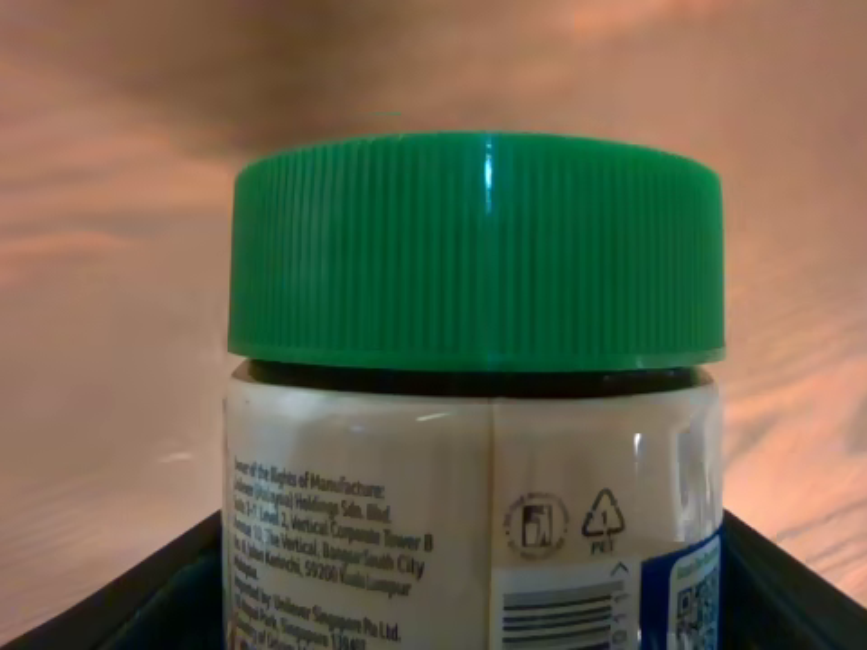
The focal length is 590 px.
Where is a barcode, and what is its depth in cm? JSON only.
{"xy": [557, 620], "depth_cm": 5.9}
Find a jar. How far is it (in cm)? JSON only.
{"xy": [472, 506], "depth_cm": 5.8}
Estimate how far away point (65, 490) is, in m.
0.222
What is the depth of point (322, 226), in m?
0.063
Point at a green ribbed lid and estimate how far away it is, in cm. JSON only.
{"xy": [448, 251], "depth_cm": 5.9}
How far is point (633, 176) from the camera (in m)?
0.063
